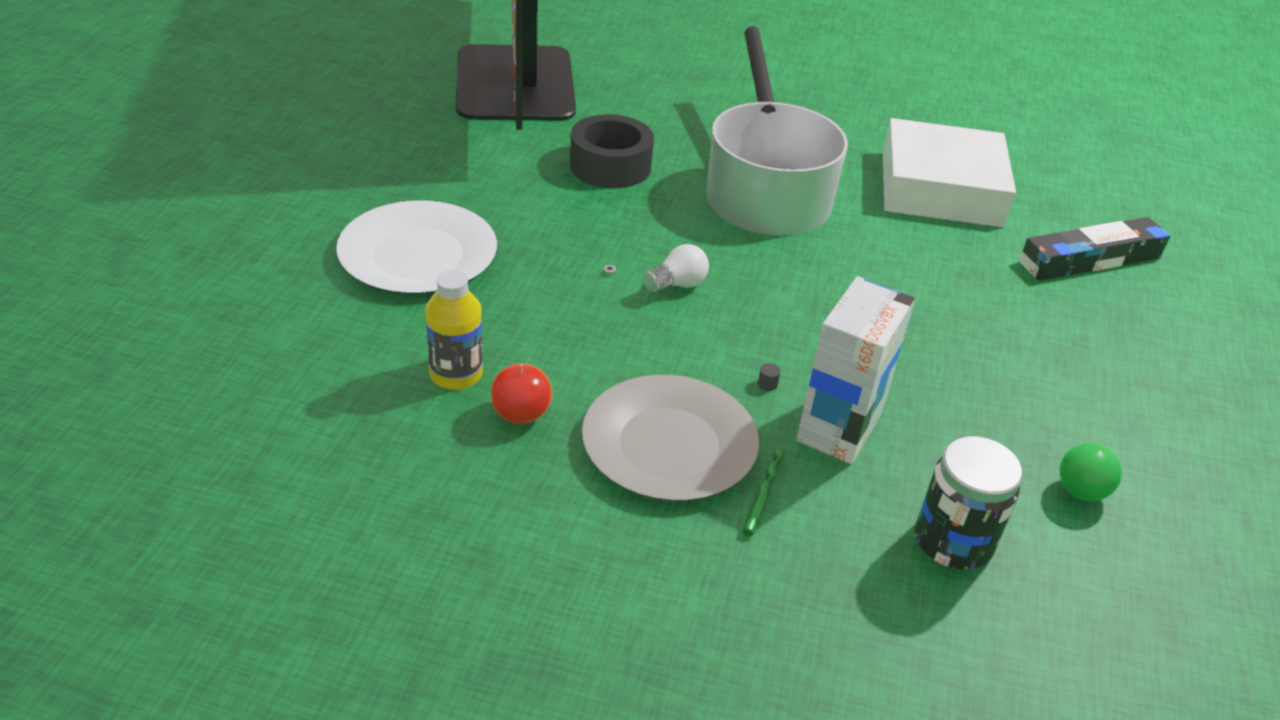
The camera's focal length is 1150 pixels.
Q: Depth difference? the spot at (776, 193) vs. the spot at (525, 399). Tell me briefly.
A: 28 cm.
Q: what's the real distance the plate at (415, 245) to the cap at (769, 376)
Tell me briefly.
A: It's about 46 cm.
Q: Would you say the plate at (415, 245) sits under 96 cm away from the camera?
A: no
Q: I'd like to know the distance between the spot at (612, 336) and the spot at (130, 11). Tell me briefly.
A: Around 105 cm.
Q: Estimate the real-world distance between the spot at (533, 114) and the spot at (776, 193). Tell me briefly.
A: Roughly 40 cm.
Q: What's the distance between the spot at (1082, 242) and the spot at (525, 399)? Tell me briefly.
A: It comes to 74 cm.
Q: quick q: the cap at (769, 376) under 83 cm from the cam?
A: no
